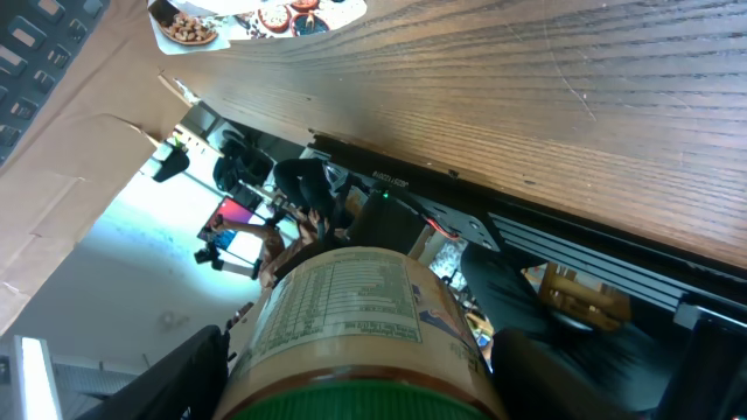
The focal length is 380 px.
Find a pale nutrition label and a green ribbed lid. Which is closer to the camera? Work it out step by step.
Pale nutrition label: pixel (348, 298), depth ≈ 8.6 cm
Green ribbed lid: pixel (356, 400), depth ≈ 6.3 cm
Compare the depths: 6.3 < 8.6
Closer to the camera: green ribbed lid
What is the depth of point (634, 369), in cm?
89.1
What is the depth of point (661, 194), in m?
0.186
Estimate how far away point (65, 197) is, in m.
0.663
